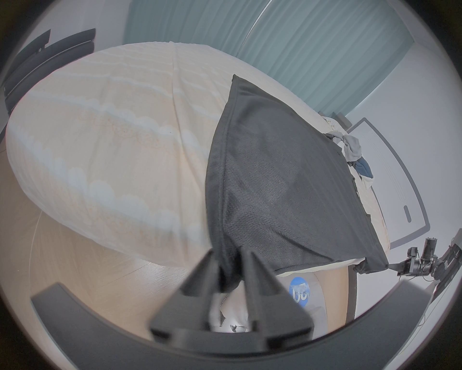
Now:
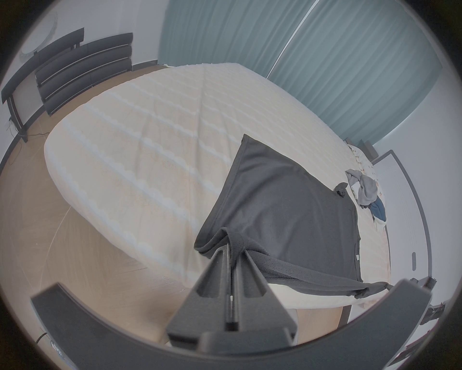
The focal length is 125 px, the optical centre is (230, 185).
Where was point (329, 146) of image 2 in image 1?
[307, 111]
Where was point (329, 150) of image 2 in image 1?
[308, 114]
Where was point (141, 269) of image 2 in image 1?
[129, 274]
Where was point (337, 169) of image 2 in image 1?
[320, 129]
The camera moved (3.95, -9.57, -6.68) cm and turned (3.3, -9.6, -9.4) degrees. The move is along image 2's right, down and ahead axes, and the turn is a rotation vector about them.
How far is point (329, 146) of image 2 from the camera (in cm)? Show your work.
In image 1: (307, 111)
Lens distortion: too large to triangulate
Estimated depth ~ 65.8 cm
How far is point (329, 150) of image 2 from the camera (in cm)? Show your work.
In image 1: (308, 114)
Lens distortion: too large to triangulate
Estimated depth ~ 61.2 cm
